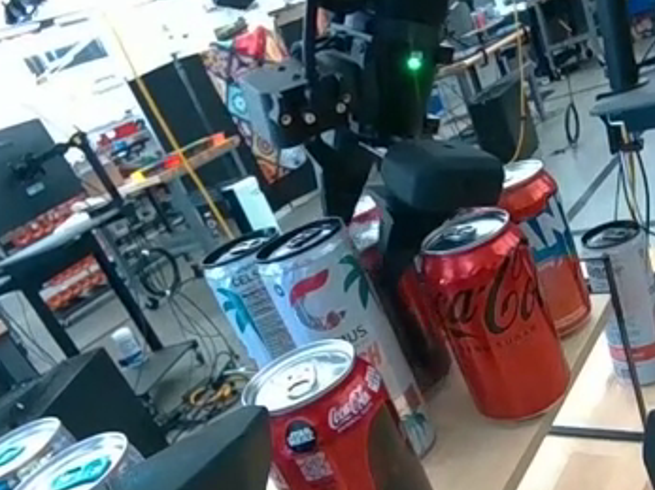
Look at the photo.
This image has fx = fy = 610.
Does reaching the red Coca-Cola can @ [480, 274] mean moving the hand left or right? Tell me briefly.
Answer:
Hmm, right.
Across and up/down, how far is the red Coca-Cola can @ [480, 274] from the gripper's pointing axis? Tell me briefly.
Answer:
It's 0.032 metres right and 0.035 metres down.
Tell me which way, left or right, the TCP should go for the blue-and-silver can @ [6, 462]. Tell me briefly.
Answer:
Going by the photo, left.
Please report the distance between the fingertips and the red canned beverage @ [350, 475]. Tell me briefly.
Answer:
About 0.157 metres straight-line.
